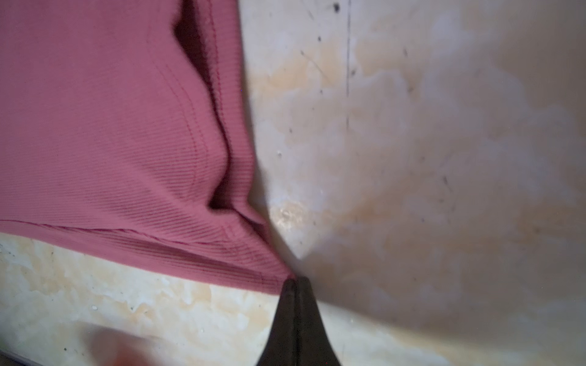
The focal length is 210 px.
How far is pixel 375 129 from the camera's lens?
0.238ft

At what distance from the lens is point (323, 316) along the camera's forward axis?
0.327ft

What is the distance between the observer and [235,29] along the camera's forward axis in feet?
0.246

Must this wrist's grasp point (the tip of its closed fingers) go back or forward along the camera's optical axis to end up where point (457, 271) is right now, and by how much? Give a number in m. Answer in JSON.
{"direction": "back", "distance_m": 0.019}

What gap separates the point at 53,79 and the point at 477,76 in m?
0.182

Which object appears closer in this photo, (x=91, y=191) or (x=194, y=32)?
(x=194, y=32)

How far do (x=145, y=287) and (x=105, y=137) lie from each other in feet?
0.307

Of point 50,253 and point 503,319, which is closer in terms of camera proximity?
point 503,319

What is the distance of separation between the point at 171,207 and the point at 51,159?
0.285 feet

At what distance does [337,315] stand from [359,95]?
91mm

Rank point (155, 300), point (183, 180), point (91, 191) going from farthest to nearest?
point (155, 300), point (91, 191), point (183, 180)

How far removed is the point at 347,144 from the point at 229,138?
4.8 cm

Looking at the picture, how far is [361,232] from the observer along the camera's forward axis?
0.083 metres

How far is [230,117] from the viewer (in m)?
0.083

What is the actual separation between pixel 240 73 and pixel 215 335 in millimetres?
141

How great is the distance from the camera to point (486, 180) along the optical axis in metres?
0.067

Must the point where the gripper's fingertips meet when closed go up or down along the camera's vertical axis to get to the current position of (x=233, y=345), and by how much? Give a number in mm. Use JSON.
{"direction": "down", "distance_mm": 44}

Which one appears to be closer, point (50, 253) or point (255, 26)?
point (255, 26)

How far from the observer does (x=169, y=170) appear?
94 mm

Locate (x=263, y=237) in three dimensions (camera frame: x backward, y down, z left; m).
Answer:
(-0.096, 0.024, 0.014)

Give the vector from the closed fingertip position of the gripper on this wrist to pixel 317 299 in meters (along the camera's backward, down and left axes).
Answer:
(-0.003, 0.002, -0.011)

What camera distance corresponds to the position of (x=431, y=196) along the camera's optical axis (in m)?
0.073

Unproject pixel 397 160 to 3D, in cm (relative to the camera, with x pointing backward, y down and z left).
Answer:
(-7.3, -0.7, -3.7)

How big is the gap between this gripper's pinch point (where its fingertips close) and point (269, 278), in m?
0.015

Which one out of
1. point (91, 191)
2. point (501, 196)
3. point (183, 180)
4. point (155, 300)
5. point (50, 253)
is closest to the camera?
point (501, 196)

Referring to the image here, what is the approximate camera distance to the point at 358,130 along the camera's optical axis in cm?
7.4

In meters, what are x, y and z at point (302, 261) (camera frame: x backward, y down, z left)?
(-0.095, 0.035, -0.004)
